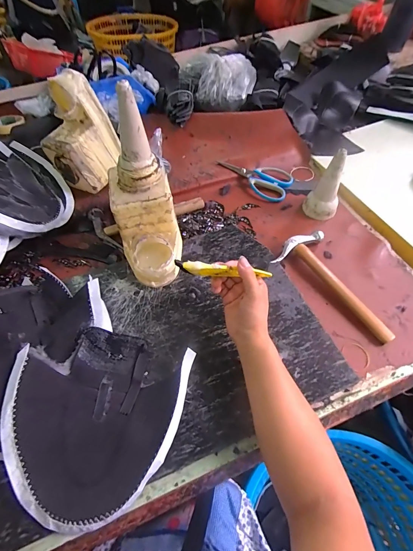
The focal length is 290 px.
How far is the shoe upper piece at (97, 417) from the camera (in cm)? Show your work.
Endpoints: (92, 326), (92, 530)
Real size ≈ 26.4 cm
Size in pixels = 530 − 326 = 204 px
Depth = focal length × real size / size in pixels = 290 × 26.4 / 204 = 37.5 cm
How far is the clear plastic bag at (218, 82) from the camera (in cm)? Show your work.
Endpoints: (179, 78), (256, 78)
Real size ≈ 22.7 cm
Size in pixels = 256 − 179 = 77 px
Depth = focal length × real size / size in pixels = 290 × 22.7 / 77 = 85.5 cm
